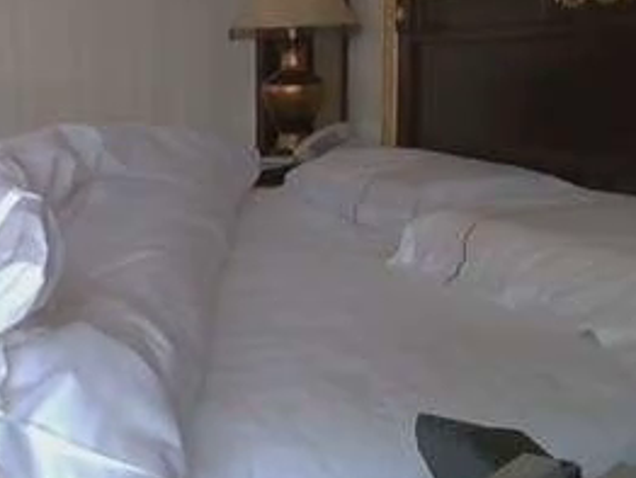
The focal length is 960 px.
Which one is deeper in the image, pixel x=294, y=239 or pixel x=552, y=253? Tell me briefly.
Pixel x=294, y=239, I'd say.
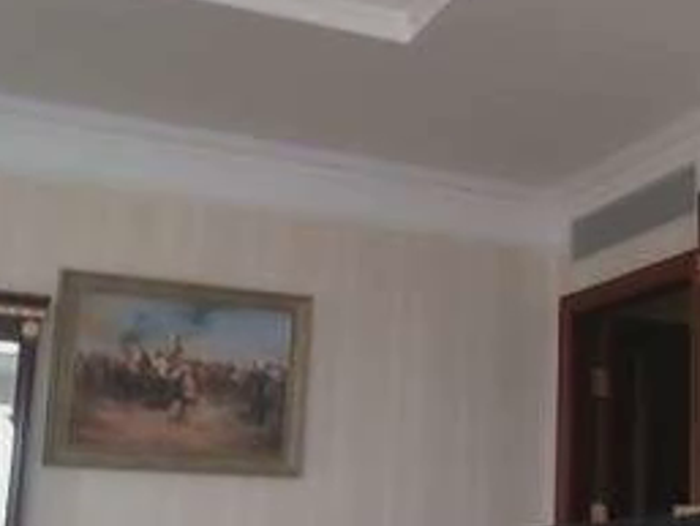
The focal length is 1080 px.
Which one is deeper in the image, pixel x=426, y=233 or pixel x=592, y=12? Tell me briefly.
Pixel x=426, y=233, I'd say.
